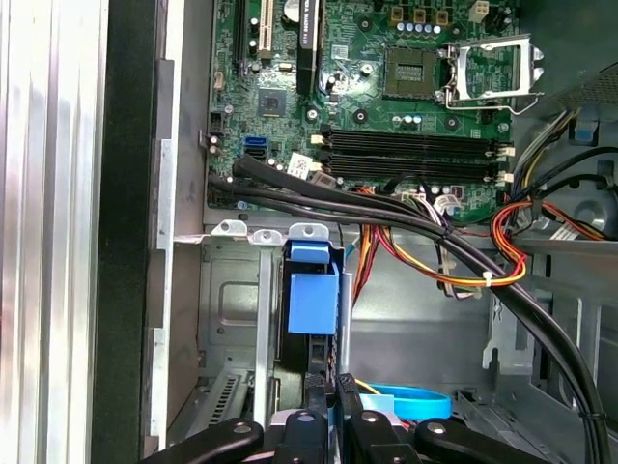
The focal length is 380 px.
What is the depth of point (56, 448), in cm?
31.9
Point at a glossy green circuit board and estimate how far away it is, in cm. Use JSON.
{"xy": [351, 47], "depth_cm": 30.6}
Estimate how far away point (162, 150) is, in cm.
15.2
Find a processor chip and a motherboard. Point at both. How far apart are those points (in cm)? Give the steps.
Processor chip: at (408, 67), depth ~ 30.6 cm
Motherboard: at (326, 87), depth ~ 30.2 cm
Offset across the image ~ 6.9 cm
Depth offset = 30.6 - 30.2 = 0.4 cm
Distance = sqrt(offset across the image**2 + depth offset**2) = sqrt(6.9**2 + 0.4**2) = 6.9 cm
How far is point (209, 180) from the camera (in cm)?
28.4
